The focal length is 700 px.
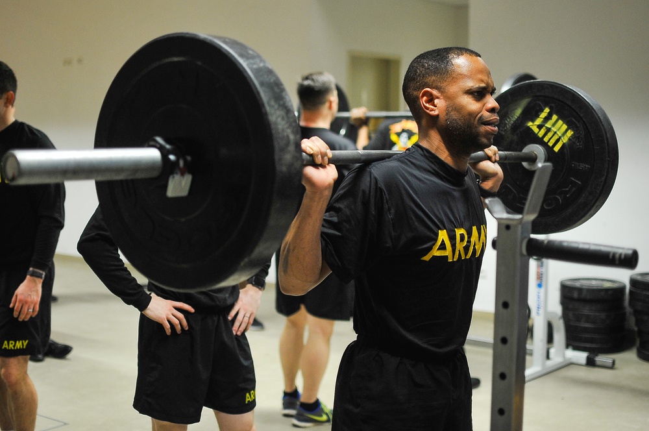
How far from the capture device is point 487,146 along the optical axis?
1.69 meters

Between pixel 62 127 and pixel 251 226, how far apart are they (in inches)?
312

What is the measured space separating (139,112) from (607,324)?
13.8ft

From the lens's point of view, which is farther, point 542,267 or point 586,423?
point 542,267

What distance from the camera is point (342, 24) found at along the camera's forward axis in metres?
6.79

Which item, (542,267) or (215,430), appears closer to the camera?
(215,430)

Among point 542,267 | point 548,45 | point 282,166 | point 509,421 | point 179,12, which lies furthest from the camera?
point 179,12

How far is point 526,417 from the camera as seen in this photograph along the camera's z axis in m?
3.55

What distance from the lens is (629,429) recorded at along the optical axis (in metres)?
3.40

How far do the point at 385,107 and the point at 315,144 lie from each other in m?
7.43

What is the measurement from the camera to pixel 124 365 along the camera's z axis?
4383mm

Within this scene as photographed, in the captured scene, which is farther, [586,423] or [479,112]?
[586,423]

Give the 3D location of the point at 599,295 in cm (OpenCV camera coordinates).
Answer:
(185, 54, 472)

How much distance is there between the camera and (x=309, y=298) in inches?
133

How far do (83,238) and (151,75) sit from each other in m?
1.07

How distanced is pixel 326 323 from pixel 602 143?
1.67 m

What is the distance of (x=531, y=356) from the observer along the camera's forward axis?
15.3 ft

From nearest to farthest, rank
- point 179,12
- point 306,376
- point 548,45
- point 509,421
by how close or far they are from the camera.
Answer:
1. point 509,421
2. point 306,376
3. point 548,45
4. point 179,12

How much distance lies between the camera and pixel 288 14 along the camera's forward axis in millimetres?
6492

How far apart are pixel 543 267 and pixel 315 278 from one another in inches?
126

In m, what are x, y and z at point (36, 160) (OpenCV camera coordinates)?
(-0.38, -0.07, 0.92)

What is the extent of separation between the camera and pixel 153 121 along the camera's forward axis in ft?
4.03

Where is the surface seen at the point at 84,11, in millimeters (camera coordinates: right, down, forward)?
(-2779, -2359, 8094)
